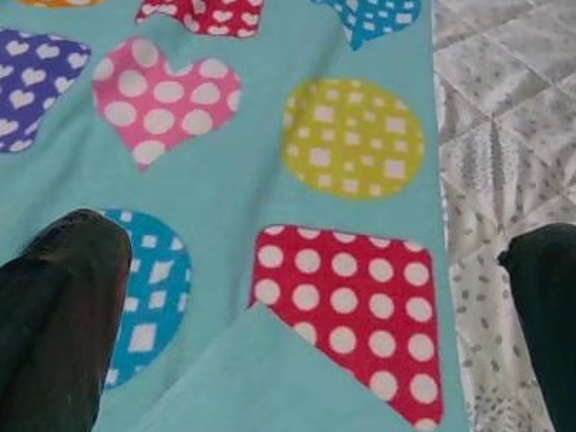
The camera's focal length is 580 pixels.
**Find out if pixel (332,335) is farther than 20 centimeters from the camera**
Yes.

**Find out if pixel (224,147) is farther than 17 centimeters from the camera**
Yes.

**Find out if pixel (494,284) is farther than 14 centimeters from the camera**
Yes.

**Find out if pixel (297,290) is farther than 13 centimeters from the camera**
Yes.

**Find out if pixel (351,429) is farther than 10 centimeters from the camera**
Yes.

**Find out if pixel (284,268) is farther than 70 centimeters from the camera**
No.

